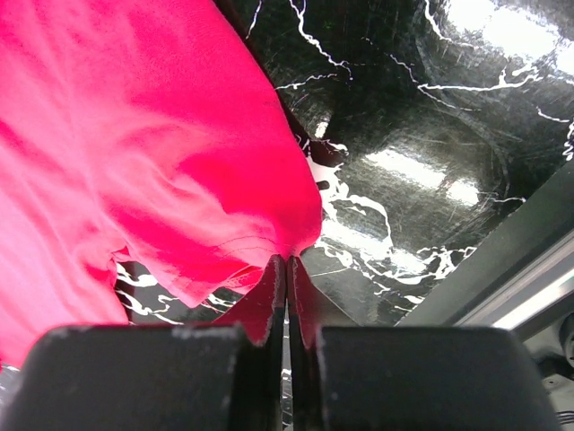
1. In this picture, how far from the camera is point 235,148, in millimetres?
168 millimetres
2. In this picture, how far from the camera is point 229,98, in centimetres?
15.6 centimetres
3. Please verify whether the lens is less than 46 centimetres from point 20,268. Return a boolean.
true
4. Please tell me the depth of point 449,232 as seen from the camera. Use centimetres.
17.5 centimetres
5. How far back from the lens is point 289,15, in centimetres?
13.4 centimetres
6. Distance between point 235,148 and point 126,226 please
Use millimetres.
93 millimetres
